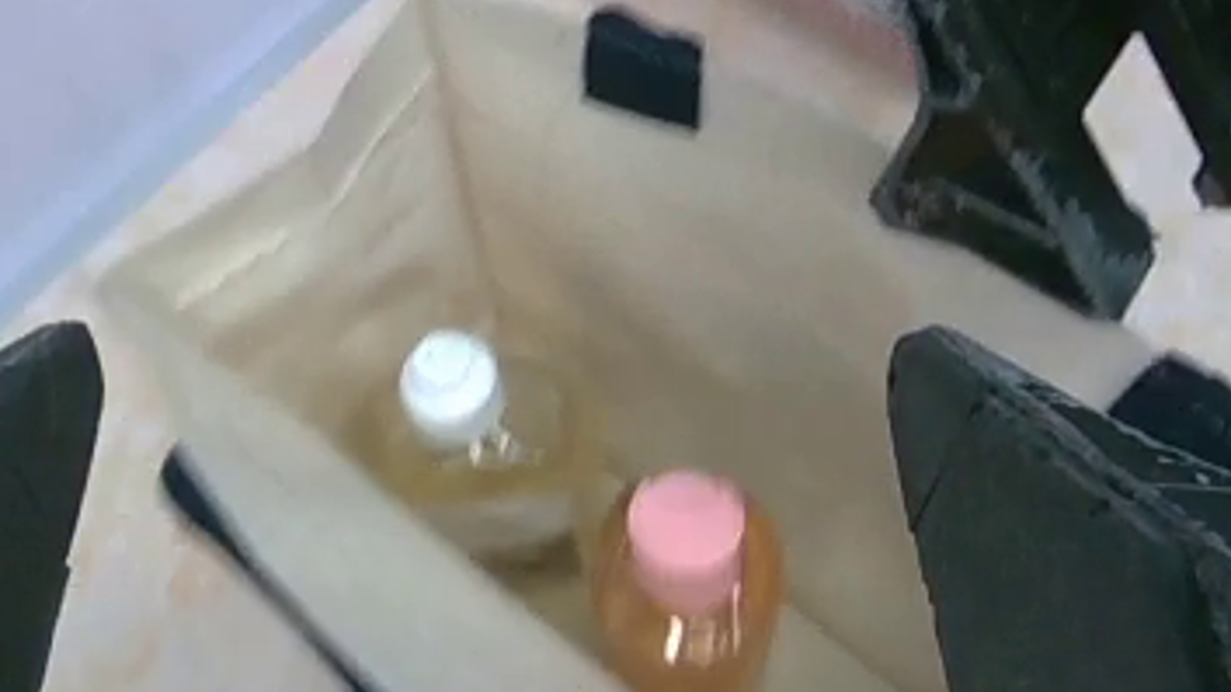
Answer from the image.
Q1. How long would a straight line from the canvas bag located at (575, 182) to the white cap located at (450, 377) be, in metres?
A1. 0.084

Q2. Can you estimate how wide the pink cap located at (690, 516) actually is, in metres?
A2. 0.029

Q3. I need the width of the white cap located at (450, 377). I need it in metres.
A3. 0.031

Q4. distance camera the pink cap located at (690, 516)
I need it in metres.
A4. 0.364

